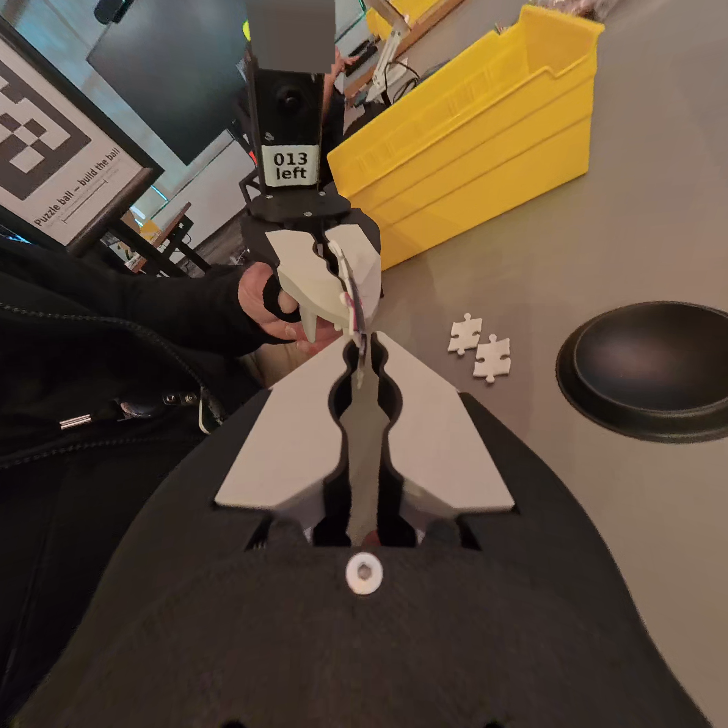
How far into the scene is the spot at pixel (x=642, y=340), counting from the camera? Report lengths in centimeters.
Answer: Roughly 17.2 centimeters.
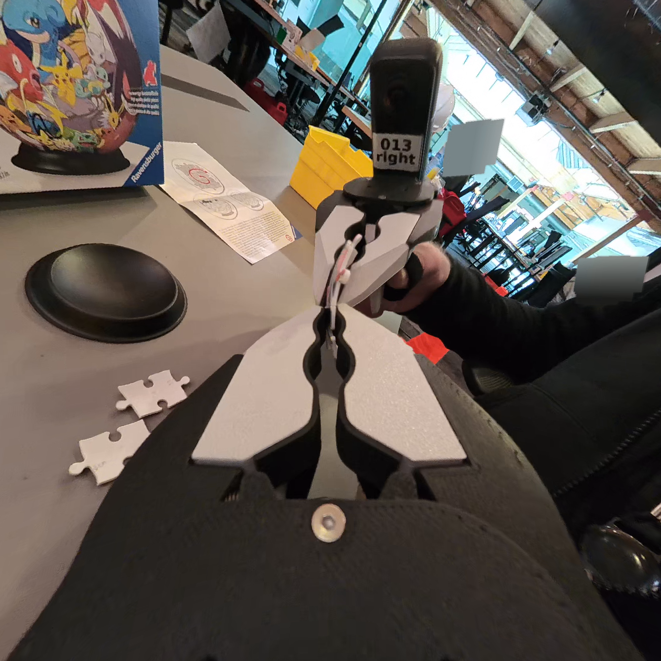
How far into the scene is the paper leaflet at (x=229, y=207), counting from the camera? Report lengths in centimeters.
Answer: Roughly 35.2 centimeters.
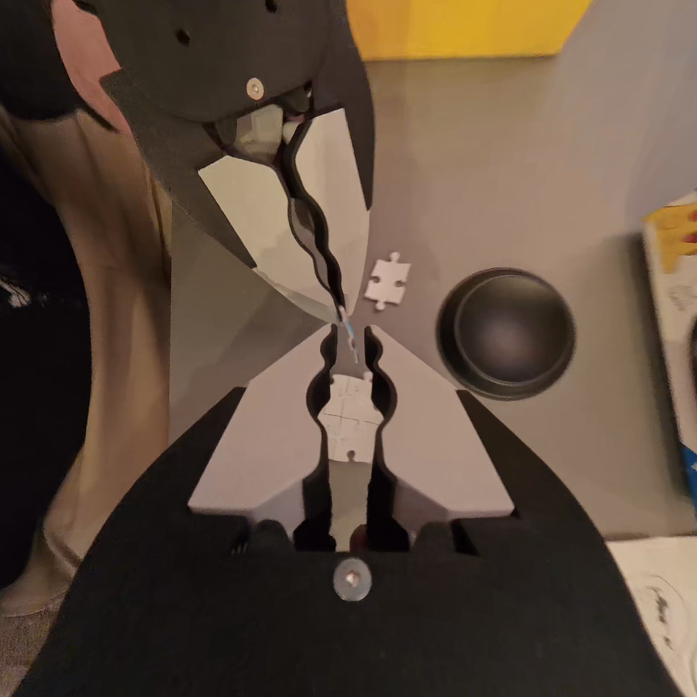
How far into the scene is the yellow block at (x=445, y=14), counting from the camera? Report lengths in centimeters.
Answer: Roughly 22.3 centimeters.
